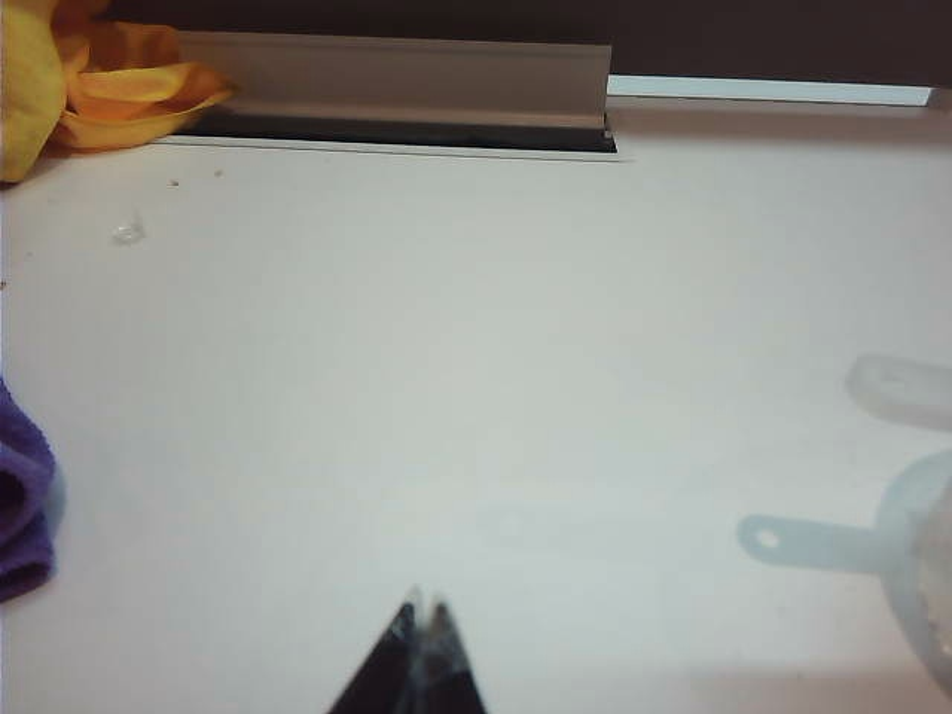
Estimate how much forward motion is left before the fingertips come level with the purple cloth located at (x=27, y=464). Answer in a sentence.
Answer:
The gripper's remaining advance to be level with the purple cloth located at (x=27, y=464) is 11.6 cm.
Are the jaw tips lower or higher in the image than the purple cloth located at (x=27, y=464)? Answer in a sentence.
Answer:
In the image, the jaw tips appear lower than the purple cloth located at (x=27, y=464).
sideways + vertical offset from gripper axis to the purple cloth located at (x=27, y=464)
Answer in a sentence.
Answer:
Aligning the claw with the purple cloth located at (x=27, y=464) in the gripper's own frame takes 14.7 cm to the left and 6.2 cm down.
